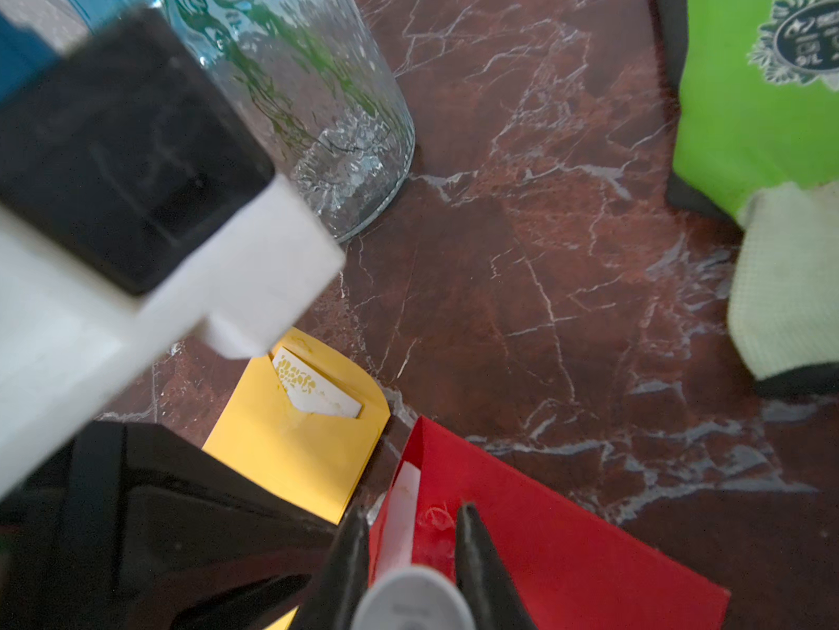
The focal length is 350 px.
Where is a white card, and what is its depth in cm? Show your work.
Pixel: (314, 395)
Edges: (298, 409), (323, 376)
Apparent size = √((323 − 298)² + (409 − 376)²) = 41 px
Actual size ≈ 2.2 cm
Distance = focal length × actual size / apparent size = 350 × 2.2 / 41 = 18.8 cm
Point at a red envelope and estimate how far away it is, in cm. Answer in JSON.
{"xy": [591, 578], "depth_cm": 11.6}
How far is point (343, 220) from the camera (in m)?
0.22
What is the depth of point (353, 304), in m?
0.21
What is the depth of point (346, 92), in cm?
17.7
